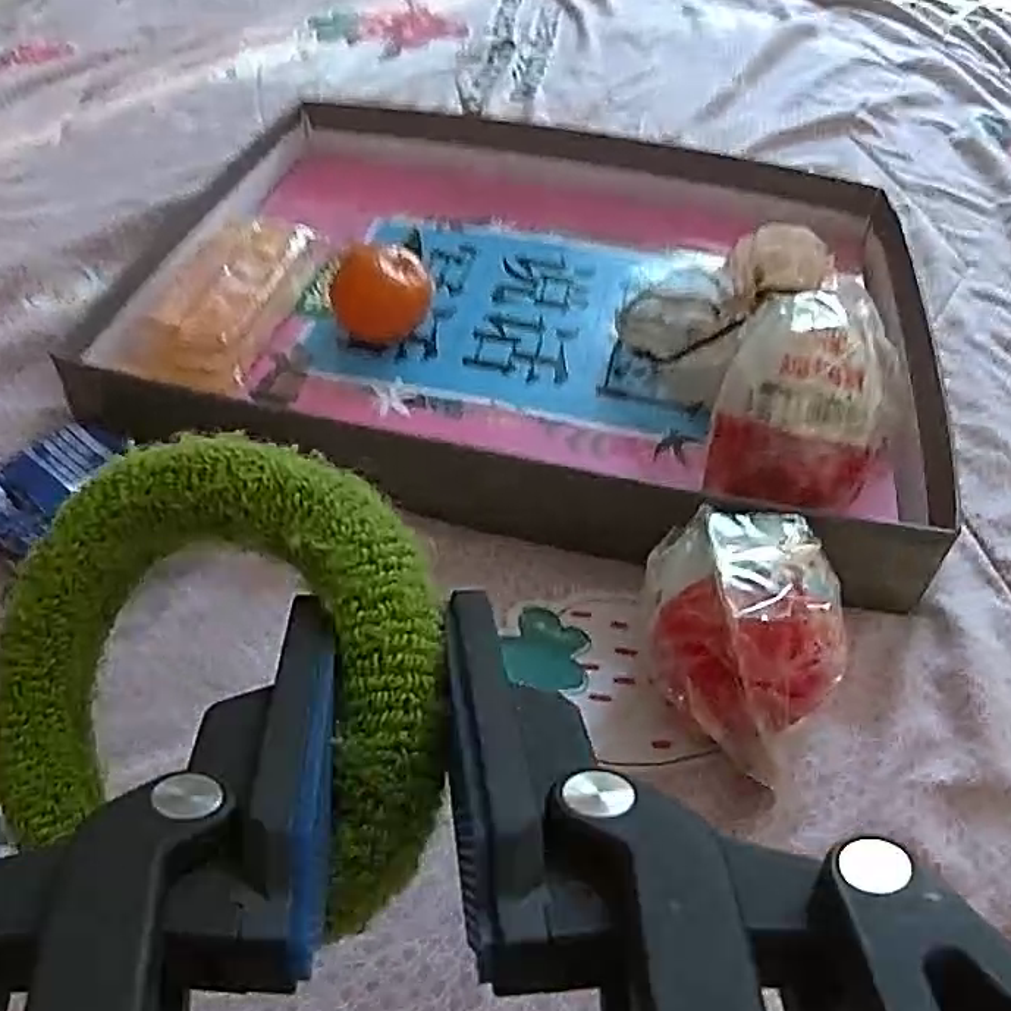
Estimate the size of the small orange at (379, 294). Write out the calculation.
Physical span: about 3.9 cm
Edges: (356, 340), (403, 247)
Apparent span = sqrt((403 - 356)^2 + (340 - 247)^2) = 104 px
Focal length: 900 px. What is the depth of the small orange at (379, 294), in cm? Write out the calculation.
Depth = focal length * physical span / apparent span = 900 * 3.9 / 104 = 33.8 cm
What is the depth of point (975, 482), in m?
0.276
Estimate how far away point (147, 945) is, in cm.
5.7
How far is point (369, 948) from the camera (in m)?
0.166
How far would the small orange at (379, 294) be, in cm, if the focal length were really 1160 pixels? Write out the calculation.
Depth = focal length * physical span / apparent span = 1160 * 3.9 / 104 = 43.5 cm
